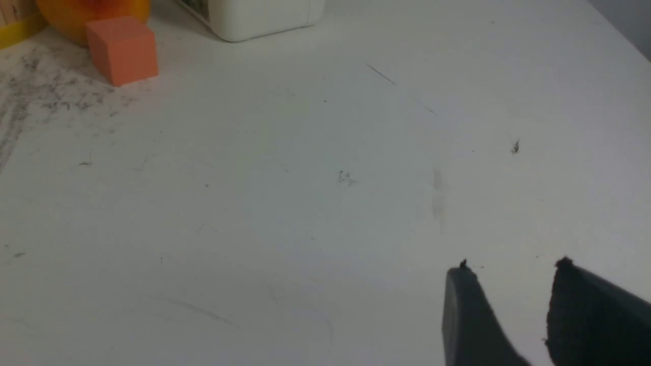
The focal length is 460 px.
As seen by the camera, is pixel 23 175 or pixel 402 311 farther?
pixel 23 175

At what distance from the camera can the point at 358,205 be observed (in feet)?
0.966

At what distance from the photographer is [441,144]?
351 mm

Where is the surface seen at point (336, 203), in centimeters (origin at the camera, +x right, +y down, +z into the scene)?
(0.1, 0.7, 29.3)

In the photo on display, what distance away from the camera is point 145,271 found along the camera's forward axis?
240mm

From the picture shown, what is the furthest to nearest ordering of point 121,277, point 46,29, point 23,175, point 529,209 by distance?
point 46,29, point 529,209, point 23,175, point 121,277

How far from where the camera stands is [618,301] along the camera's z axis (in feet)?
0.314

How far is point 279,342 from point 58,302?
10.8 cm

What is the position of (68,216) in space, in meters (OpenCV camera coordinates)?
(-0.149, 0.014, 0.260)

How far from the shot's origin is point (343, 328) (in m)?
0.232

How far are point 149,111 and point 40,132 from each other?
0.070m

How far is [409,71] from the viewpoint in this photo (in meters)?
0.423

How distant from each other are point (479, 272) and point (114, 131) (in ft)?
0.831

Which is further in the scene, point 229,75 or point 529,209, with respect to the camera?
point 229,75

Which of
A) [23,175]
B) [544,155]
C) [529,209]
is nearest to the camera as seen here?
[23,175]

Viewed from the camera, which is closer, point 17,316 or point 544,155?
point 17,316

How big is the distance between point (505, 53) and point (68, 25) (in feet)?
1.296

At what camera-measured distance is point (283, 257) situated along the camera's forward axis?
0.846ft

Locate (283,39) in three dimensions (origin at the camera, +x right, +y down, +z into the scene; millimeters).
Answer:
(-49, -143, 436)

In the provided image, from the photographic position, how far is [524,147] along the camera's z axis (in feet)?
1.185

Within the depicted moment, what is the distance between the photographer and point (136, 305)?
0.743ft

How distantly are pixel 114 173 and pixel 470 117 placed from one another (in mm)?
271

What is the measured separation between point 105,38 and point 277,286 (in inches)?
8.88
